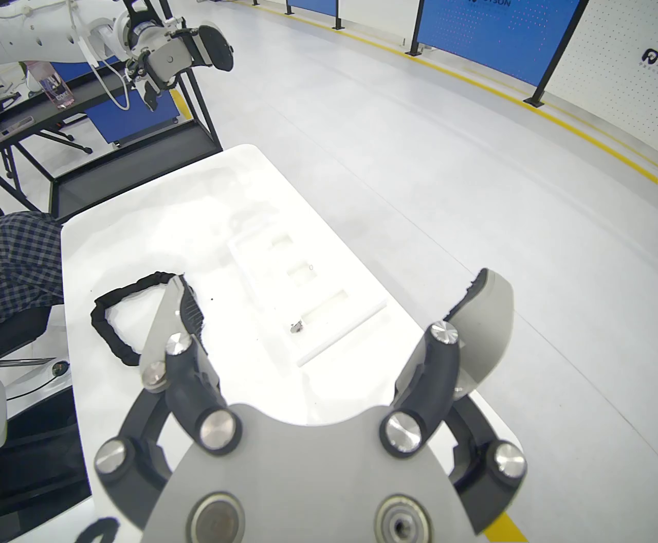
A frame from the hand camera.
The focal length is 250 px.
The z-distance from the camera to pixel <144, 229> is 0.61 metres.
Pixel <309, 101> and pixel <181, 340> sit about 2.46 metres from each other.
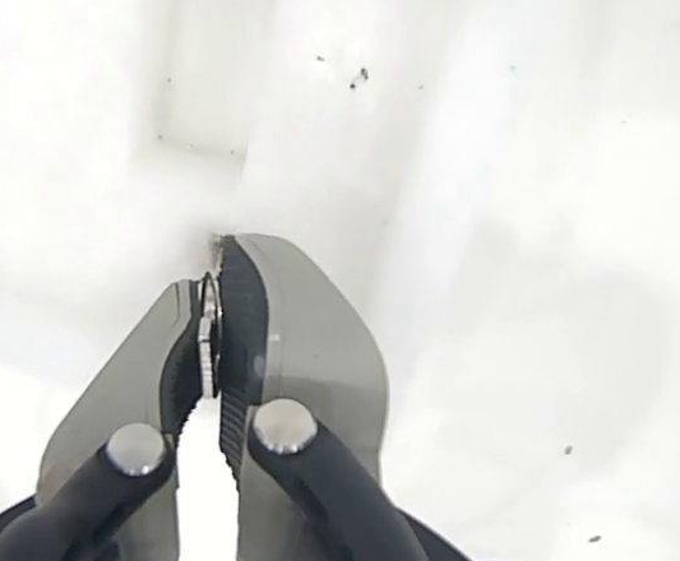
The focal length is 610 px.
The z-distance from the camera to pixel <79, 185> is 0.16 metres.
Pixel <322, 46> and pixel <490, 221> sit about 0.06 metres from each other.
